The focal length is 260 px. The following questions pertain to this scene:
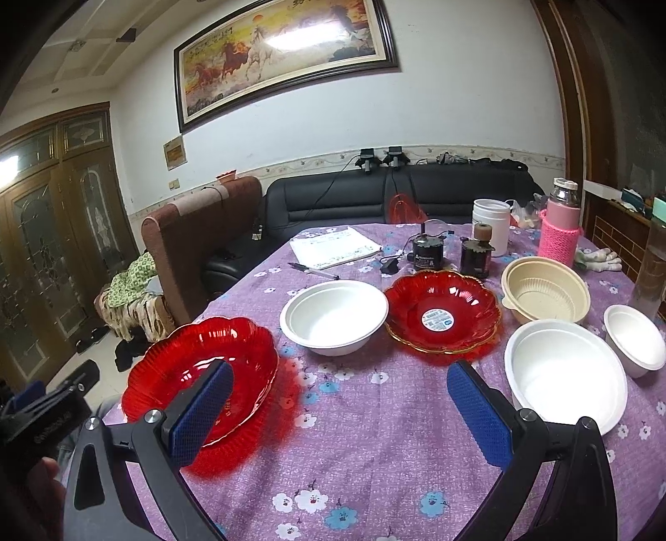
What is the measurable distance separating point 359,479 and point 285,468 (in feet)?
0.21

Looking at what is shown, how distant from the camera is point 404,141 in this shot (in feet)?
4.75

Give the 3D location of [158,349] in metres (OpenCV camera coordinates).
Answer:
(-0.246, 0.086, 0.278)

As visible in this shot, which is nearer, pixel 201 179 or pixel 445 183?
pixel 445 183

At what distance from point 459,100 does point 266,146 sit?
1.42 m

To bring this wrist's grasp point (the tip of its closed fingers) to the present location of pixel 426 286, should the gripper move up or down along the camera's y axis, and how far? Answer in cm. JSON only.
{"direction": "up", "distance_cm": 3.6}

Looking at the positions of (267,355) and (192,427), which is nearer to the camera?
(192,427)

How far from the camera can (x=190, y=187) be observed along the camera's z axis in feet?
6.56

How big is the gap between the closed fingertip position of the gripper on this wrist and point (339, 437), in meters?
0.12

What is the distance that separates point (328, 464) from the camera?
0.18m

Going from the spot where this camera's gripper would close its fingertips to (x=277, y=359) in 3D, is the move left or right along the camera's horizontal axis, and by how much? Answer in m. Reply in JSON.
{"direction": "left", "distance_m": 0.064}

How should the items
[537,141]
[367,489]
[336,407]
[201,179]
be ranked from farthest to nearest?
[201,179] → [537,141] → [336,407] → [367,489]

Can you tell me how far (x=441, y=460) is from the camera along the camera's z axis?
0.17 m

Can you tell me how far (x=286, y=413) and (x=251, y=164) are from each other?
1.99 m

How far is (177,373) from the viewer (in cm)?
27.8

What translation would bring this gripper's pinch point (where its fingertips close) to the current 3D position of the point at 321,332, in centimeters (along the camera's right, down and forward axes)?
(-2.5, 2.4, 20.5)

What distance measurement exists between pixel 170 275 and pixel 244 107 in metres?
1.39

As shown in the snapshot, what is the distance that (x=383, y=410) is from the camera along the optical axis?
0.22 metres

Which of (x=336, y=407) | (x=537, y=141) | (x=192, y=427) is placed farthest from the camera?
(x=537, y=141)

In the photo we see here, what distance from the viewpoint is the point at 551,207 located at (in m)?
0.31

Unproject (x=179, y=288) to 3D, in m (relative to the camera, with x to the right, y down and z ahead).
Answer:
(-0.858, 0.012, 1.177)

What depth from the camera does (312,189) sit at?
1.53 meters

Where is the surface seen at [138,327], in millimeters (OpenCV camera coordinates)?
(-1544, 318, 1504)

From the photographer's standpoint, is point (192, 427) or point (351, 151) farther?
point (351, 151)

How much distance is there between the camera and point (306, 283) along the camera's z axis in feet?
1.54

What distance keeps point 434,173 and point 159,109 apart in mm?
2620

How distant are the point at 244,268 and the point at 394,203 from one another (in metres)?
0.83
